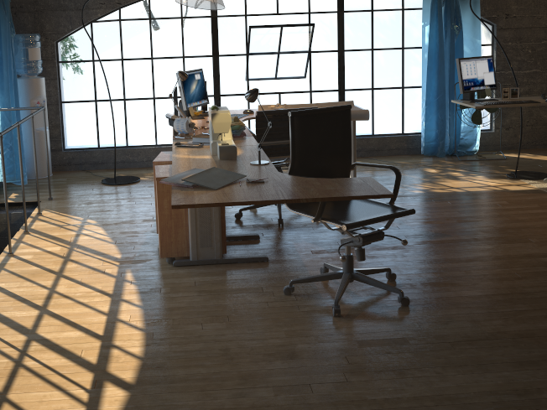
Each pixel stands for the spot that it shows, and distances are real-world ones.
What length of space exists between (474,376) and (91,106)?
67.9ft

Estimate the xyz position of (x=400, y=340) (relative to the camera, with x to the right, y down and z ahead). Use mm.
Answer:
(587, 628, 3578)

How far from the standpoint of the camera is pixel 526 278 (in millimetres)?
4368

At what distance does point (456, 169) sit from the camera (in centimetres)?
740

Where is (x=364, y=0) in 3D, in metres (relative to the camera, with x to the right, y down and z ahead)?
(2.38, -5.35, 19.22)

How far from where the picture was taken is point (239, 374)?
3257 mm

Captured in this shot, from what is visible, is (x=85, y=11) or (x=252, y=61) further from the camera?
(x=252, y=61)

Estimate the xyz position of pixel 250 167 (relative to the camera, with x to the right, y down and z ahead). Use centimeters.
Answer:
(-12, -20, 392)

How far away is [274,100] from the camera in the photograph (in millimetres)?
19011

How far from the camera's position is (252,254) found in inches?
192

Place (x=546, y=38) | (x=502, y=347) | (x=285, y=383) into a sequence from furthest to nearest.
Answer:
(x=546, y=38) > (x=502, y=347) > (x=285, y=383)

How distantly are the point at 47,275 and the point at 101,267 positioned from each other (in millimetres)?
338

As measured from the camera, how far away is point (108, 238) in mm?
5293

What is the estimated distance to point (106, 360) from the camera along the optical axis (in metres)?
3.40

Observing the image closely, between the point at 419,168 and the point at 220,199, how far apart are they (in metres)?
4.62

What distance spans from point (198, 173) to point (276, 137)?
6.41 feet

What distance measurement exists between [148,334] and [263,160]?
1.11m

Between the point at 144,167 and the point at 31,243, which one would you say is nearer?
the point at 31,243

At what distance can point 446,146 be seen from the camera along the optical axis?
806 cm

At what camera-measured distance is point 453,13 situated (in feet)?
25.3

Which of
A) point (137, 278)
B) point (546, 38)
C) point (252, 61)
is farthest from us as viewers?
point (252, 61)

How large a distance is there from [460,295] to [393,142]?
4.25m

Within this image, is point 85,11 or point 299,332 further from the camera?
point 85,11
